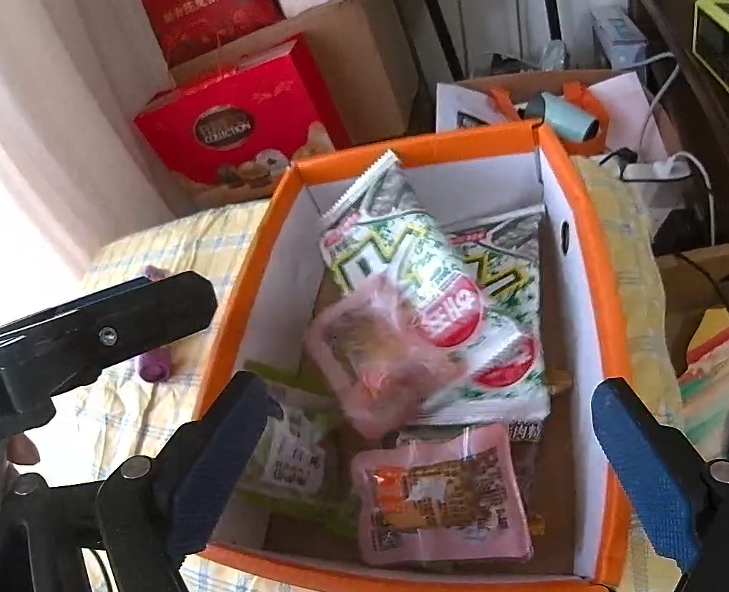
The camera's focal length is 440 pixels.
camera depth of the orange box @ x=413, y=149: 26.3 centimeters
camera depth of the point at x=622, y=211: 26.6 centimeters
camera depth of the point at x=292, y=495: 20.8 centimeters
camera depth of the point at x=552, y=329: 23.1 centimeters
